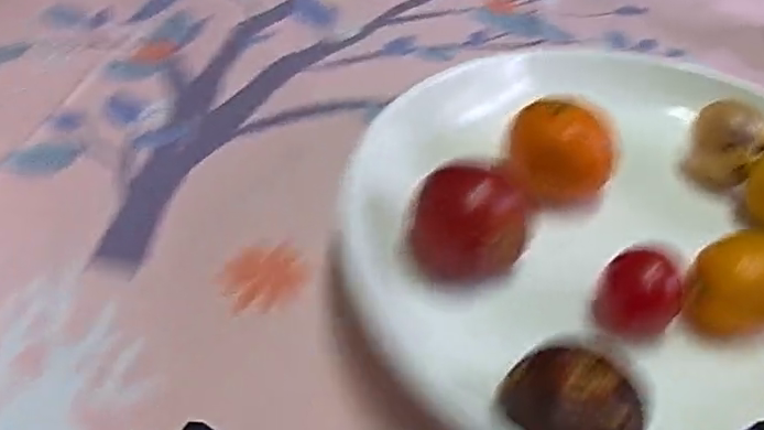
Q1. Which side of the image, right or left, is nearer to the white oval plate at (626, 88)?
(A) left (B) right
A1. B

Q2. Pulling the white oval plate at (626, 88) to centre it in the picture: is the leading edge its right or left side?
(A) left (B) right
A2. A

